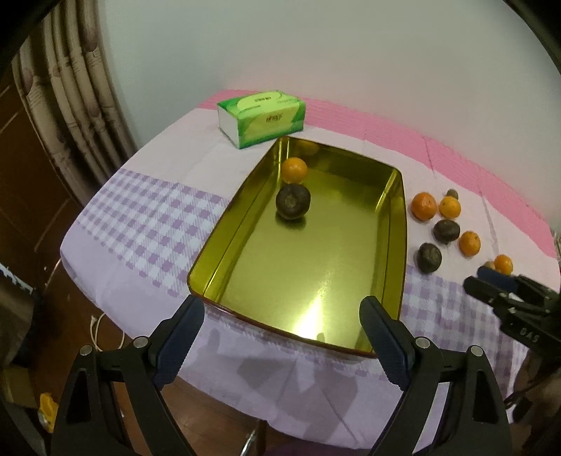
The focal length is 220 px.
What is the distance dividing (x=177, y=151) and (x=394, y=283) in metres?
0.386

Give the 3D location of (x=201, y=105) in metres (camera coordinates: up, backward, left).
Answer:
(0.341, -0.454, 0.206)

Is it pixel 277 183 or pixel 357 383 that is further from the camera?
pixel 277 183

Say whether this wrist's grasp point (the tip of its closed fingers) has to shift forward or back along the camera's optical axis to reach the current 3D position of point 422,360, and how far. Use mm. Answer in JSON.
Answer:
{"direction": "back", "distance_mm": 74}

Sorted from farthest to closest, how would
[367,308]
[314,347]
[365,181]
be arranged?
[365,181], [314,347], [367,308]

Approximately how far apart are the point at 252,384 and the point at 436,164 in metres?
0.495

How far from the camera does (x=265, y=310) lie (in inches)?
7.77

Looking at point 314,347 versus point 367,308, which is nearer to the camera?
point 367,308

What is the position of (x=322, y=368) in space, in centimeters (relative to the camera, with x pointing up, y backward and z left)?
(-11.9, -16.8, -3.7)

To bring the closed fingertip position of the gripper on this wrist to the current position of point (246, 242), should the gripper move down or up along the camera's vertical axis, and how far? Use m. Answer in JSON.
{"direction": "up", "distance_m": 0.030}

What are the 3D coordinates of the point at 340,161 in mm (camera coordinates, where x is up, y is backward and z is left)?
(105, -280, -82)

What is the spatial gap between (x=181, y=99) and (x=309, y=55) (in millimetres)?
478

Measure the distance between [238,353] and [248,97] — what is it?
388mm

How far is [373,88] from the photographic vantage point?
0.384 meters

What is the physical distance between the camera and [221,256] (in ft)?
0.711

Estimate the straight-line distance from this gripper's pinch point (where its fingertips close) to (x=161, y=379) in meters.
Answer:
0.087

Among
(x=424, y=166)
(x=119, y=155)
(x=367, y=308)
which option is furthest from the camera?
(x=119, y=155)

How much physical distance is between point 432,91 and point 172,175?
22.42 inches

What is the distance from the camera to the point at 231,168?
0.999 ft

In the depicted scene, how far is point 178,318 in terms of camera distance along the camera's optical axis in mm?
82

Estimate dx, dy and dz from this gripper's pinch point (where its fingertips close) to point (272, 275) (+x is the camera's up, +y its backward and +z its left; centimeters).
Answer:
(-0.4, -8.7, 0.9)

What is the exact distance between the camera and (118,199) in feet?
0.898

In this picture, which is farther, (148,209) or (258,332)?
(148,209)

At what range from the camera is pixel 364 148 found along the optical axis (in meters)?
0.354

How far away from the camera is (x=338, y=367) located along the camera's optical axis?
0.550ft

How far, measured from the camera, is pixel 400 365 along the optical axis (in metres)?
0.061

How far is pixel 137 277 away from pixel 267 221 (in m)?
0.171
